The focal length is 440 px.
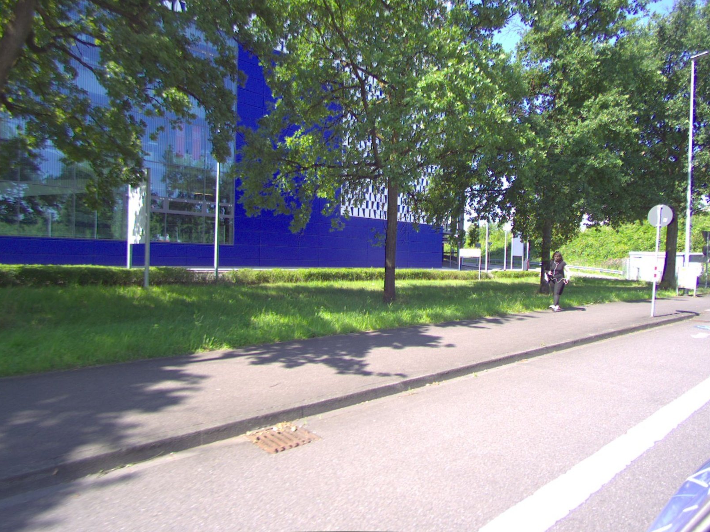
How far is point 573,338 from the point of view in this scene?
26.8 ft

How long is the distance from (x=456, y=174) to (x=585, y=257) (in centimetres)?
4974

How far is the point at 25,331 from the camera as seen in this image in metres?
6.93

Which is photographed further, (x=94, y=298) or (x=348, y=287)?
(x=348, y=287)

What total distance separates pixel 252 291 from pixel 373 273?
31.3 ft

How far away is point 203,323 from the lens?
7771mm

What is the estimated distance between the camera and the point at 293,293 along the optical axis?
51.9 feet

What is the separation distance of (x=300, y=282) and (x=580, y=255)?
56.4 m

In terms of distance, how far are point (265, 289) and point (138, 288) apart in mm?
4367

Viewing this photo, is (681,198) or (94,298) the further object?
(681,198)

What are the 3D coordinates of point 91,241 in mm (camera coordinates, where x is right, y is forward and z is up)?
(-16179, 26782, 1465)

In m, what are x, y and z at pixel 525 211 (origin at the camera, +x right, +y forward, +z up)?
(8.93, 23.20, 2.76)

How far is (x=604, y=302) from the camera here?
14.9m

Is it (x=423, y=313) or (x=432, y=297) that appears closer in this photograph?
(x=423, y=313)

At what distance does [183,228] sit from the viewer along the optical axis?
4857 centimetres

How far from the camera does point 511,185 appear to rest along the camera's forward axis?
18109mm

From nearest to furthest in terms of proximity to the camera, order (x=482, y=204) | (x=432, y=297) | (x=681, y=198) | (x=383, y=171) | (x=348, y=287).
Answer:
(x=383, y=171)
(x=432, y=297)
(x=348, y=287)
(x=482, y=204)
(x=681, y=198)

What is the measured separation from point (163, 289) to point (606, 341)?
12.5 m

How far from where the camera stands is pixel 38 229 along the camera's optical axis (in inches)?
990

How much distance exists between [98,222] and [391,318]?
137 ft

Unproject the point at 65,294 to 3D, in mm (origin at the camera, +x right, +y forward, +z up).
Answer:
(-7820, 11765, -742)

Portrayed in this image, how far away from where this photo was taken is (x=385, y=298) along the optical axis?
14030 millimetres

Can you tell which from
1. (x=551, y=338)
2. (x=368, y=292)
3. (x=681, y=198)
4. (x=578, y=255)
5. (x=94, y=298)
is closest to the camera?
(x=551, y=338)
